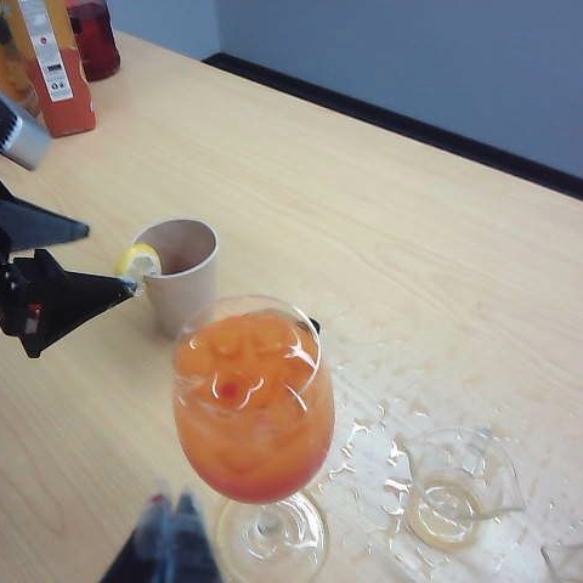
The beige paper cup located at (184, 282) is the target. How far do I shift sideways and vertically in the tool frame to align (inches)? 1.2 in left / 5.5 in down
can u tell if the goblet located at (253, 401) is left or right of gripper right
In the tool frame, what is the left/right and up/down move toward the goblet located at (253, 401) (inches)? 0.7 in right / 3.1 in down
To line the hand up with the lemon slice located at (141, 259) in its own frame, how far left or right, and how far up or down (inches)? 2.5 in left / 4.9 in down
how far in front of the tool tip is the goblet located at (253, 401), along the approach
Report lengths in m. 0.112 m
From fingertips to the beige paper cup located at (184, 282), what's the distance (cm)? 33.9 cm
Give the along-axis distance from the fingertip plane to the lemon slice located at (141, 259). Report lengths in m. 0.316 m
